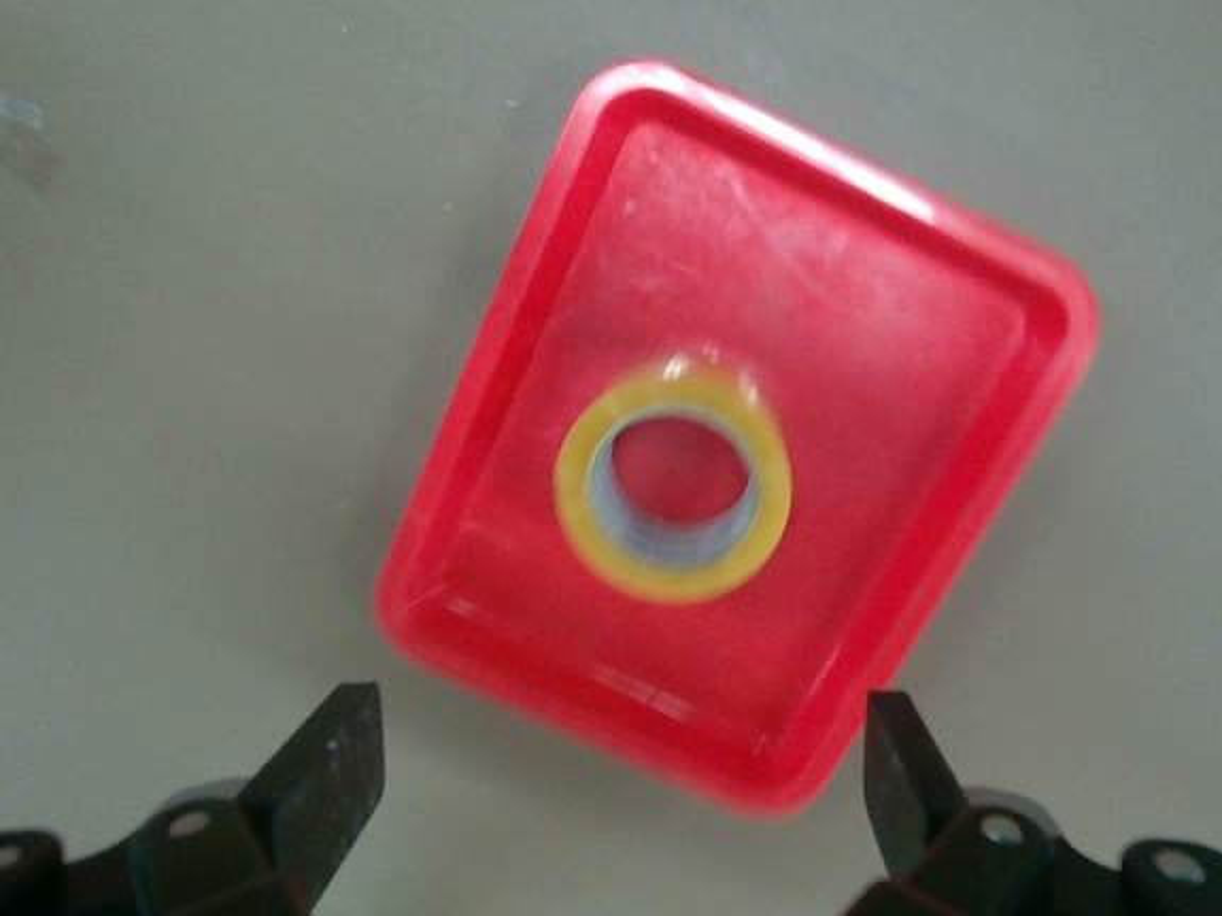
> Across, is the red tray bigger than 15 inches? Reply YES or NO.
NO
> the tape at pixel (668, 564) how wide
About 4.5 inches across.
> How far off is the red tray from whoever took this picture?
Roughly 16.1 inches from the viewpoint.
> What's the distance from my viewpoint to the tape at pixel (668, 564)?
About 15.8 inches.
